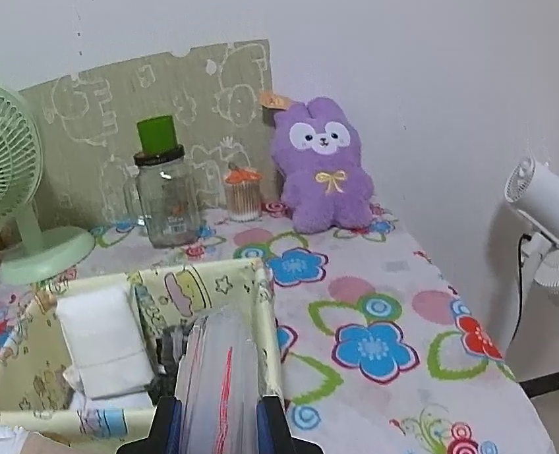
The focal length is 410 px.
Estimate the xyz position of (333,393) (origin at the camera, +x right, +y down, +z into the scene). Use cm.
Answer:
(4.7, 13.2, 30.6)

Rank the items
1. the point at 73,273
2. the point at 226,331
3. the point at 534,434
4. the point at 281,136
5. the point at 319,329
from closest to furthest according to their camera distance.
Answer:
1. the point at 226,331
2. the point at 534,434
3. the point at 319,329
4. the point at 73,273
5. the point at 281,136

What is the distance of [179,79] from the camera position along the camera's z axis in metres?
0.62

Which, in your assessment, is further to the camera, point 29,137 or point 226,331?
point 29,137

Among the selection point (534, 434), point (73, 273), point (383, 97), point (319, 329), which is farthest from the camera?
point (383, 97)

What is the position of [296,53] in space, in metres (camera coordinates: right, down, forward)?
(0.036, -0.284, 0.623)

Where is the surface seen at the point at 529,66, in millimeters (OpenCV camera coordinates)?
(501, -341, 656)

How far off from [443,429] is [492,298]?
2.323 feet

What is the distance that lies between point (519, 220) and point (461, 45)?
390mm

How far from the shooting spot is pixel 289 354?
0.35m

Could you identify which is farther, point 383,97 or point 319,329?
point 383,97

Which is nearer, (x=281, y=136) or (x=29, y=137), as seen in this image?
(x=29, y=137)

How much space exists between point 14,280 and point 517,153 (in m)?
0.94

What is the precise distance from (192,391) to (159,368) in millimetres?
208

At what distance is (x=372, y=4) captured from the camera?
0.60m

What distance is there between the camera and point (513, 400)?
0.914 ft

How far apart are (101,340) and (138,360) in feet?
0.11

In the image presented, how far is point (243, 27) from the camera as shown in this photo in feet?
1.95

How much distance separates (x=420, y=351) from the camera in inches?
13.58

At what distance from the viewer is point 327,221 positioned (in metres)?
0.57

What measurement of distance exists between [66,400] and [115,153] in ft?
1.52

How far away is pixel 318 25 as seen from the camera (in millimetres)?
607

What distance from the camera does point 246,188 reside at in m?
0.61
